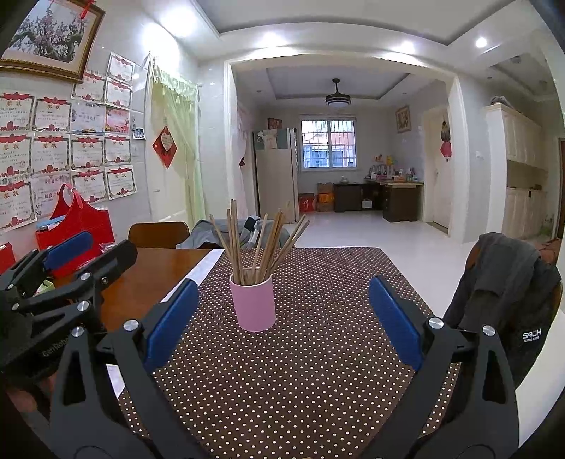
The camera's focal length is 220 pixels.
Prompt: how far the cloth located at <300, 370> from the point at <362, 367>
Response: 0.10 m

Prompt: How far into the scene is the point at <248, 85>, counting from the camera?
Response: 3.15 m

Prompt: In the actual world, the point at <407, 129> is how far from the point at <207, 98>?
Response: 3.63 m

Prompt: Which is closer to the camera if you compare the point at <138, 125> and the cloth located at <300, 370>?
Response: the cloth located at <300, 370>

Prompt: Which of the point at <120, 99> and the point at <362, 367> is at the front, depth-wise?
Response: the point at <362, 367>

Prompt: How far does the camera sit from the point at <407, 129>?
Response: 3.53 m

